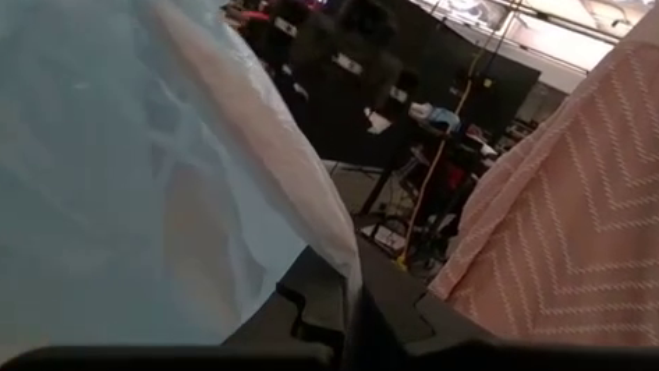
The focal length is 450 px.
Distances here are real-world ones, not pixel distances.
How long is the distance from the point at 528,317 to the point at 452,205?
2.166 m

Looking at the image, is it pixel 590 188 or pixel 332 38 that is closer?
pixel 332 38

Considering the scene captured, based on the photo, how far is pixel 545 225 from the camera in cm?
109.5

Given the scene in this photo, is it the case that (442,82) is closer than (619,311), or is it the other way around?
(619,311)

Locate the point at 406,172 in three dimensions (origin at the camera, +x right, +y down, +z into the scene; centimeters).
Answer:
(59.4, -10.7, 363.7)

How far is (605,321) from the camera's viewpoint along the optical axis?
1020 mm

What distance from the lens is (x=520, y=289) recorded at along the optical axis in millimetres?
1118

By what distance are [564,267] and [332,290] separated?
44.85 inches

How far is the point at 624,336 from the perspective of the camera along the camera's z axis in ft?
3.264

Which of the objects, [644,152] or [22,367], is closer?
[22,367]

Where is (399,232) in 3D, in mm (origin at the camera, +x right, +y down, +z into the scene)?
(458, 311, 3092)

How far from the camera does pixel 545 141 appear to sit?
1.105 meters

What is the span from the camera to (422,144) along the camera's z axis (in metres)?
3.063

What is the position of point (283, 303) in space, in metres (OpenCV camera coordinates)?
(-0.008, 0.019, 0.073)

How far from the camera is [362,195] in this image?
3832 mm

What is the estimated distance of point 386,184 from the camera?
12.117 ft

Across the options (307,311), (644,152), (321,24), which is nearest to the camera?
(307,311)

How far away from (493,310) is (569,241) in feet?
0.783

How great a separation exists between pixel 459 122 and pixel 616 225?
5.890 ft

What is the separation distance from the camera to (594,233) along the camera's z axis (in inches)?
41.03

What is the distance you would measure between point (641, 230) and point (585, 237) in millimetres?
102

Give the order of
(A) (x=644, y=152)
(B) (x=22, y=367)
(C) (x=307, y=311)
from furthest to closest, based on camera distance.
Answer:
1. (A) (x=644, y=152)
2. (C) (x=307, y=311)
3. (B) (x=22, y=367)

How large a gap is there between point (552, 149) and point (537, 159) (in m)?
0.039
